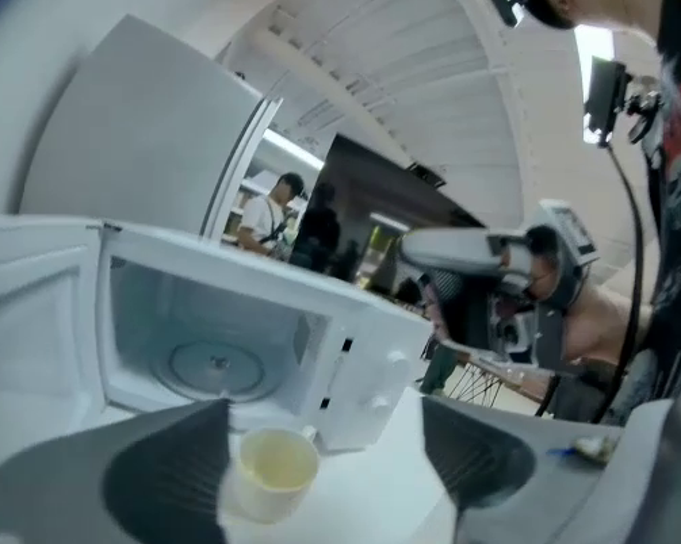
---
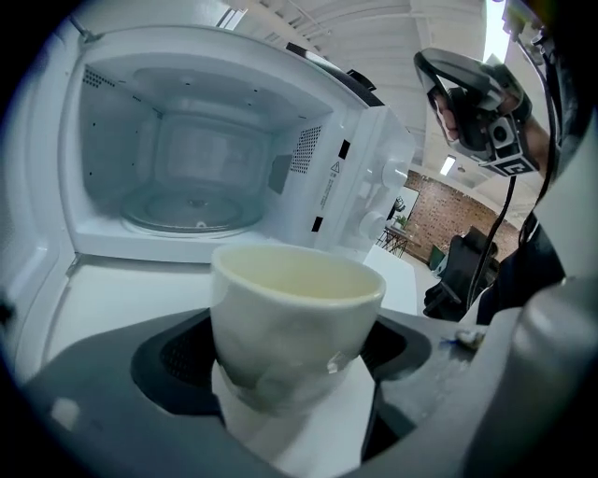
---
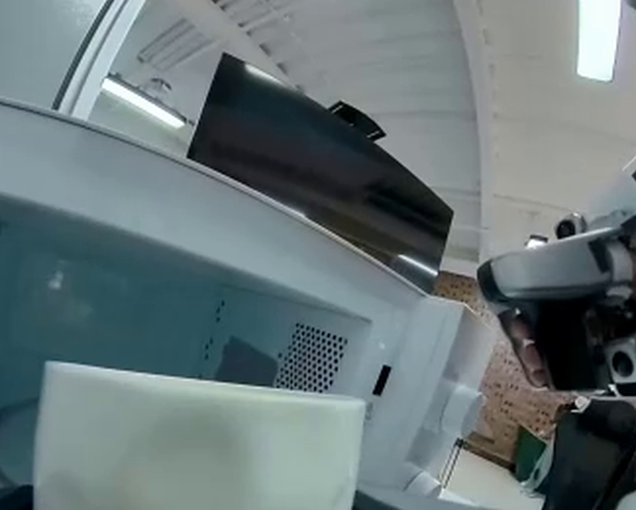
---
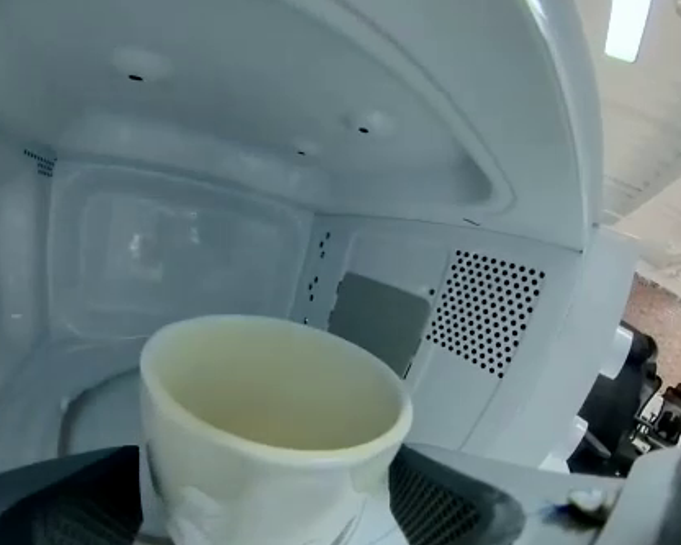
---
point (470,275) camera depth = 15.5 centimeters
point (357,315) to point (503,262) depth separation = 8.7 centimeters
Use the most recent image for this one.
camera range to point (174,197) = 20.9 centimeters
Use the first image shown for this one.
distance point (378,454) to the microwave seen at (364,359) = 20.7 centimeters
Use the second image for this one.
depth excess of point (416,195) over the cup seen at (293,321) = 294.3 centimeters
